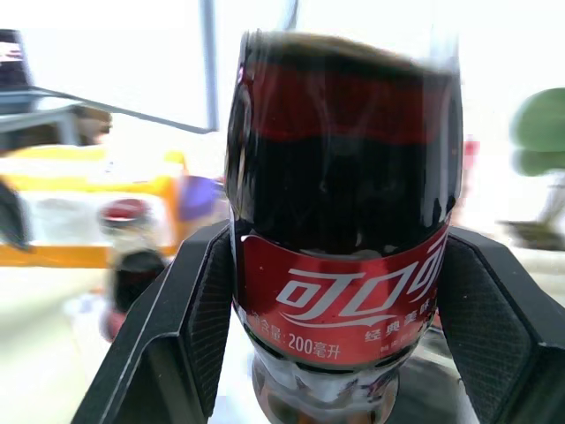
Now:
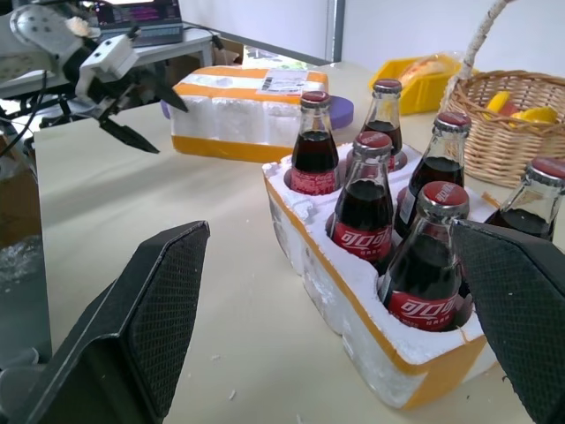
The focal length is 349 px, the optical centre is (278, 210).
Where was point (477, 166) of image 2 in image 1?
hidden
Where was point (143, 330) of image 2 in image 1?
on the gripper
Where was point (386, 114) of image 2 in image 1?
hidden
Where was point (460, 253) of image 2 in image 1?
on the gripper
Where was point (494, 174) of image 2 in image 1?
hidden
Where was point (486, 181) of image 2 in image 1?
hidden
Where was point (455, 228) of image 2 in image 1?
on the gripper
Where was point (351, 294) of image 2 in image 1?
out of view
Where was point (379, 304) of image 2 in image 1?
out of view
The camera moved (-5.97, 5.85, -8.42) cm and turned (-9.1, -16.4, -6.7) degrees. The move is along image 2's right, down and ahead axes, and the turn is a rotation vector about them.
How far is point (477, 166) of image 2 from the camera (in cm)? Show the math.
Match in image 1: hidden, so can't triangulate
Depth by eye ≈ 48.5 cm
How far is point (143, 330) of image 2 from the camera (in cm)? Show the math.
Match in image 1: it moves with the camera, so can't triangulate
Depth by eye ≈ 6.1 cm
